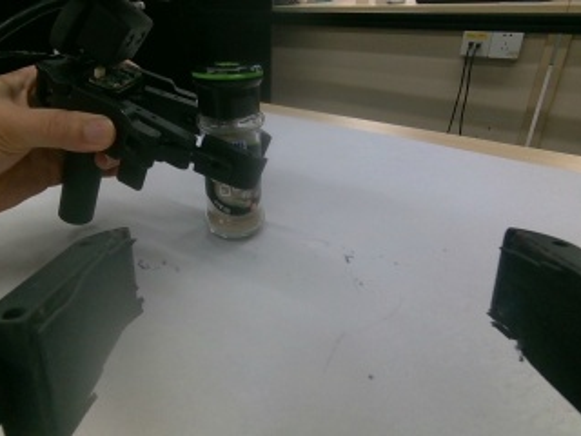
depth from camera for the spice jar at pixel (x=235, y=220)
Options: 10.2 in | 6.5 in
10.2 in
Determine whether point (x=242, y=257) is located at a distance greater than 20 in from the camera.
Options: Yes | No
No
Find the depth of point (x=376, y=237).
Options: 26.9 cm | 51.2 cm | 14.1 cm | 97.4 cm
26.9 cm
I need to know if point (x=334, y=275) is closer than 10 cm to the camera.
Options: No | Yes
No
